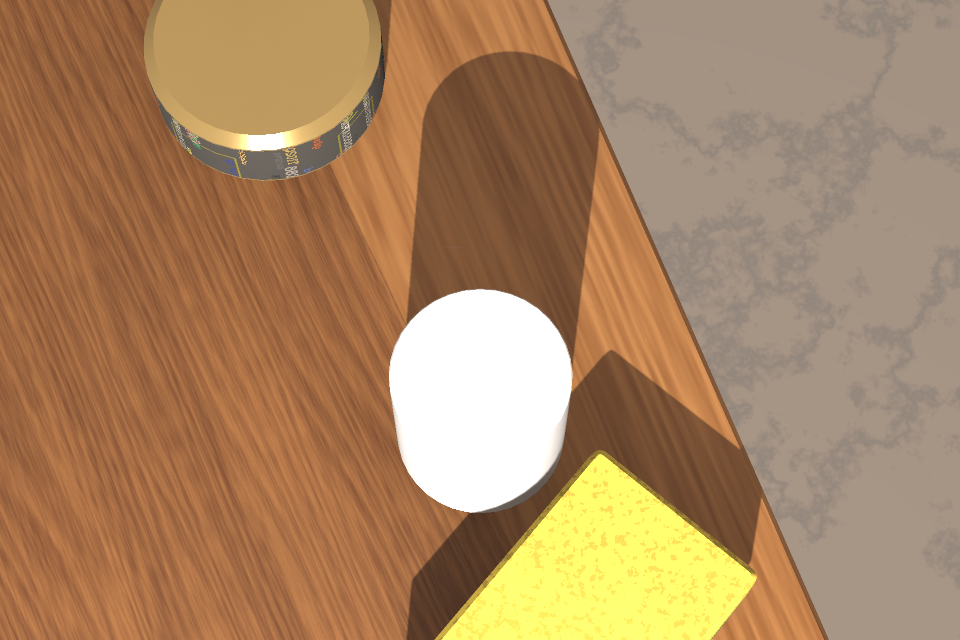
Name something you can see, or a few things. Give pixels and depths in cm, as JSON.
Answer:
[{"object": "cylinder", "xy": [480, 399], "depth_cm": 61.6}]

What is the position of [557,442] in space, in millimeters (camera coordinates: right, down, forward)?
(25, 40, 641)

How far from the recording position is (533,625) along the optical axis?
2.071ft

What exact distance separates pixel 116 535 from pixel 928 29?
1.107 meters

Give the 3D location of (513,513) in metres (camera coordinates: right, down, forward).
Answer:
(0.012, 0.067, 0.673)

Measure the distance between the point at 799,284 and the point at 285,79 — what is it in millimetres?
909

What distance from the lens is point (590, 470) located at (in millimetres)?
648

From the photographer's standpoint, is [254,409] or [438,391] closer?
[438,391]

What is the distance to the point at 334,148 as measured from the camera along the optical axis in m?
0.702

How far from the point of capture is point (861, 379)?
1.512 meters

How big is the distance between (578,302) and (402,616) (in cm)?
12.9

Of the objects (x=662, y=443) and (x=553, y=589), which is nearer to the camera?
(x=553, y=589)

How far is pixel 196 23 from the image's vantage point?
2.281ft

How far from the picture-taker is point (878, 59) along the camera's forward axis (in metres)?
1.601

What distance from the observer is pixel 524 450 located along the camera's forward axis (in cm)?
61.1

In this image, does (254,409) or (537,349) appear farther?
(254,409)

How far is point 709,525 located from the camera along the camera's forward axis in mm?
672

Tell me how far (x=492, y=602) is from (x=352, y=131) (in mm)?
181
